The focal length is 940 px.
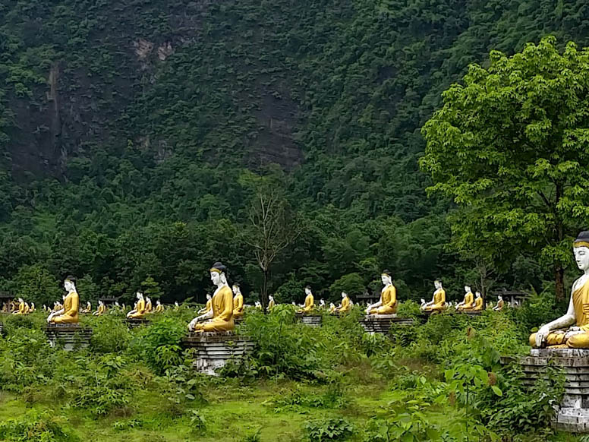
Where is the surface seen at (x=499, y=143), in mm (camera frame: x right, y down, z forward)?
(4535, -1722, 21023)

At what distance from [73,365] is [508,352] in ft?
21.7

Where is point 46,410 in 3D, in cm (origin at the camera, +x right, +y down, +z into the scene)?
(-275, 210, 1027)

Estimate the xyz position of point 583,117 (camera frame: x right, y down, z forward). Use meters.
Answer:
(6.07, -2.18, 20.11)

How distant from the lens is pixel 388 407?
27.5 feet

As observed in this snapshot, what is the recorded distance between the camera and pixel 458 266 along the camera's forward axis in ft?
164

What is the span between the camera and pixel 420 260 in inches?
1990

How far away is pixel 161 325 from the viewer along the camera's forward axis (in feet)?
44.6

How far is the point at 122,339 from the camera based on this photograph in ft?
58.3

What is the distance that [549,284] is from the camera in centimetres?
3740

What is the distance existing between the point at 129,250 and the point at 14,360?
1712 inches

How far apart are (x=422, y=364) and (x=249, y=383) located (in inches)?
159

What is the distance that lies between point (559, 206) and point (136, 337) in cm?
943

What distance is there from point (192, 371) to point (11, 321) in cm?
1288

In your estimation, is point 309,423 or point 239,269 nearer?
point 309,423

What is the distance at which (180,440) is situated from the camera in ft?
30.6

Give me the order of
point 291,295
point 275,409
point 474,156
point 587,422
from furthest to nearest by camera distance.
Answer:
point 291,295, point 474,156, point 275,409, point 587,422

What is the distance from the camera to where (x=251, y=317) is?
540 inches

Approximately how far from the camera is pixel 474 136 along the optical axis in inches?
801

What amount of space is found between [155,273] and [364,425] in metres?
44.2

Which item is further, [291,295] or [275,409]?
[291,295]

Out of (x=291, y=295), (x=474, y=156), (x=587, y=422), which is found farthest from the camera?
(x=291, y=295)
